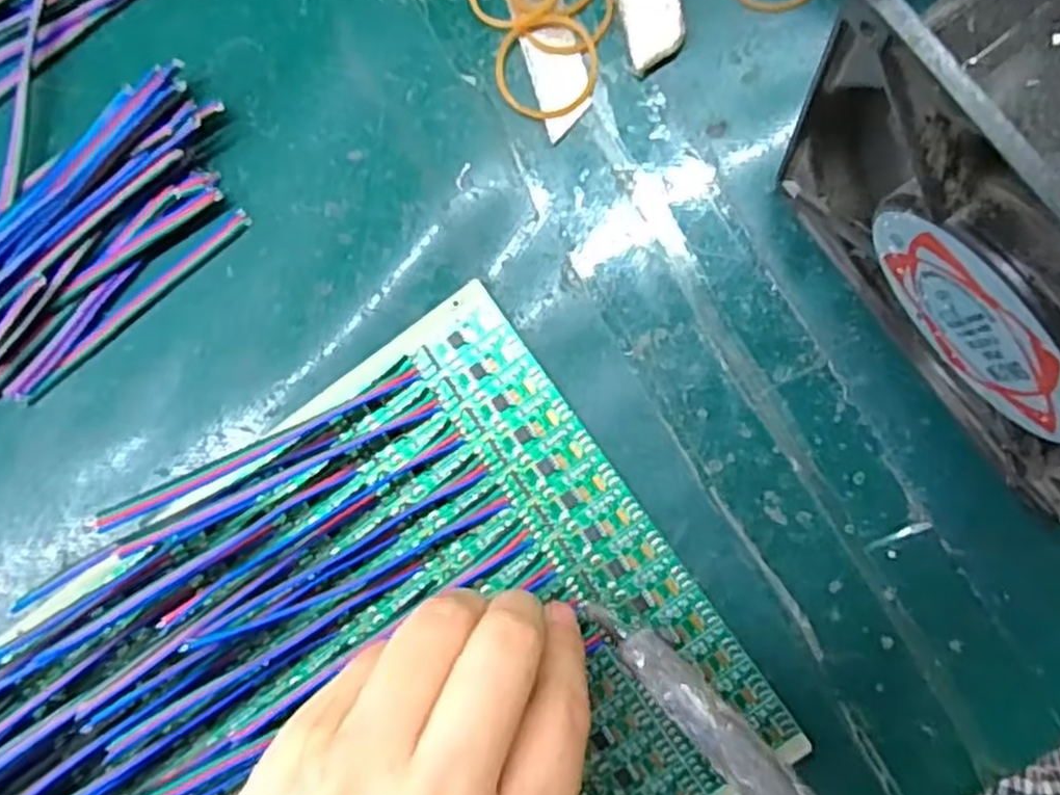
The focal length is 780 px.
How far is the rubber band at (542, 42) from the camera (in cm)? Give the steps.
Edges: (545, 12), (545, 122)
Physical size ≈ 3.5 cm
Apparent size = 122 - 12 = 110 px
Distance from the camera = focal length × physical size / apparent size = 780 × 3.5 / 110 = 24.8 cm
